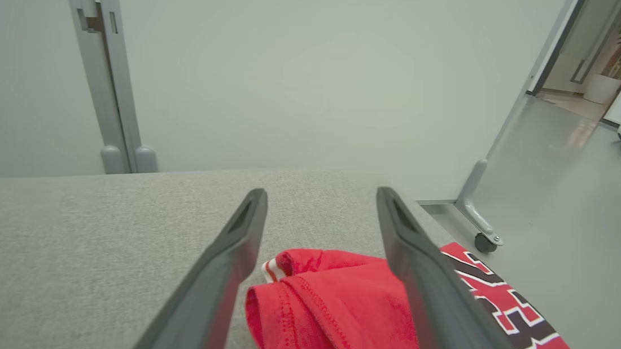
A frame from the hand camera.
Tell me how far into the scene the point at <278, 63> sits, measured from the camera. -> ~587 millimetres
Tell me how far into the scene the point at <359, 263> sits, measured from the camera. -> ~210 millimetres
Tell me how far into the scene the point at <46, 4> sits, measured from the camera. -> ~440 millimetres
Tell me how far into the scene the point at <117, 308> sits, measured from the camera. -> ~180 millimetres
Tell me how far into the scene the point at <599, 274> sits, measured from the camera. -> ~873 millimetres
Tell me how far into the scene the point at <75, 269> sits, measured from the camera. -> ~197 millimetres
